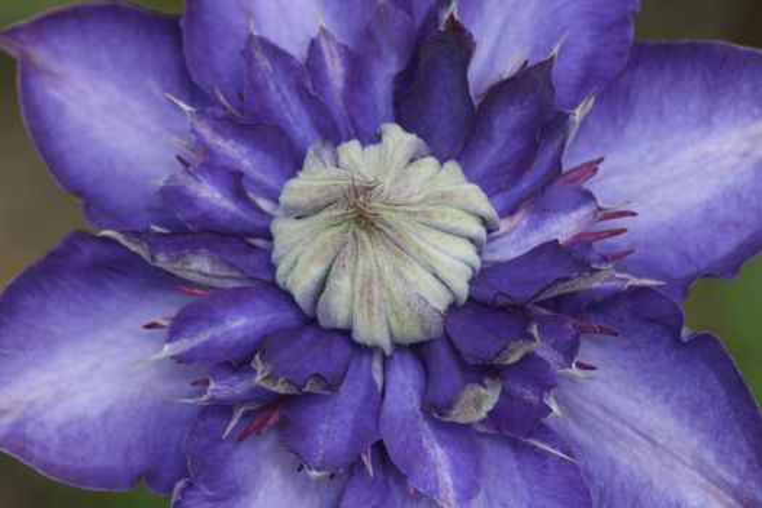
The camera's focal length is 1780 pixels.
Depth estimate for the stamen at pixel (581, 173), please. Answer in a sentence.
The estimated depth of the stamen at pixel (581, 173) from the camera is 242 mm.
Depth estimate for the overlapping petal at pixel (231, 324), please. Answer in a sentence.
The estimated depth of the overlapping petal at pixel (231, 324) from the camera is 231 mm.
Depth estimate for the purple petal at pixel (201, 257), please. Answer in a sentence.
The estimated depth of the purple petal at pixel (201, 257) from the camera is 229 mm.
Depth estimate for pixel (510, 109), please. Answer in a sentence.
The estimated depth of pixel (510, 109) from the camera is 233 mm.
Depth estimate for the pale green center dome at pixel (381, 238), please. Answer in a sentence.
The estimated depth of the pale green center dome at pixel (381, 238) from the camera is 226 mm.
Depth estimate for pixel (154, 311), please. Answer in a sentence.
The estimated depth of pixel (154, 311) from the camera is 249 mm.
